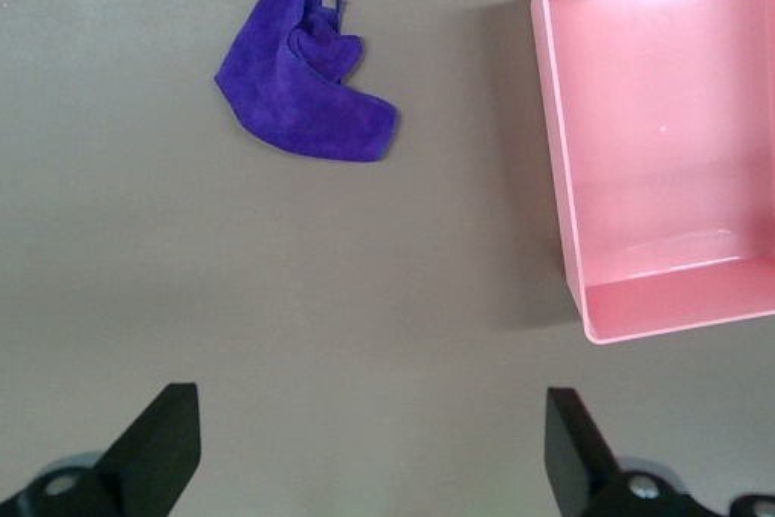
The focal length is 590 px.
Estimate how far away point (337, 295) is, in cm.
61.9
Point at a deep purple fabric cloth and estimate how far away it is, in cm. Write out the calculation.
Location: (289, 58)
Endpoints: (225, 94), (362, 48)
Size in the image = sqrt((362 - 225)**2 + (94 - 48)**2) = 145 px
Actual size ~ 13.7 cm
Depth = focal length * actual size / size in the image = 590 * 13.7 / 145 = 55.7 cm
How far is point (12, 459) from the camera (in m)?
0.663
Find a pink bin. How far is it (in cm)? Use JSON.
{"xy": [696, 66], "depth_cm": 56.6}
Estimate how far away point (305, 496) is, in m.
0.675
